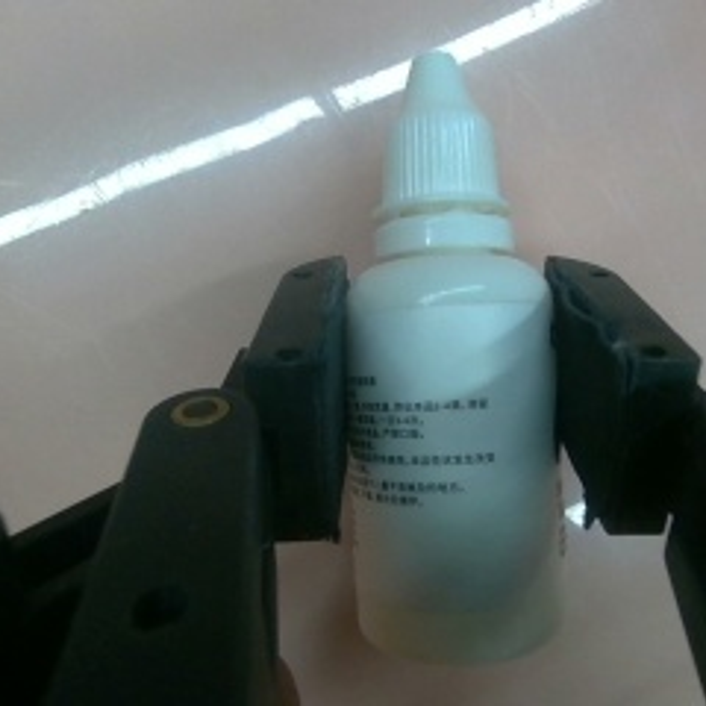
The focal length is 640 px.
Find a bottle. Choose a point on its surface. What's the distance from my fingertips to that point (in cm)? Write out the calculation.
Where the fingertips would meet: pixel (440, 326), depth ≈ 10.8 cm
Bottle: pixel (451, 478), depth ≈ 8.2 cm
Forward = object depth - fingertip depth = 8.2 - 10.8 = -2.6 cm
Right of the fingertips ≈ 0.0 cm
Down from the fingertips ≈ 2.1 cm
Straight-line distance = sqrt(forward^2 + right^2 + down^2) = sqrt((-2.6)^2 + 0.0^2 + 2.1^2) = 3.3 cm
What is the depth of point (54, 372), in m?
0.11
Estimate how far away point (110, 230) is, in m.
0.11
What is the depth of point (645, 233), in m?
0.11
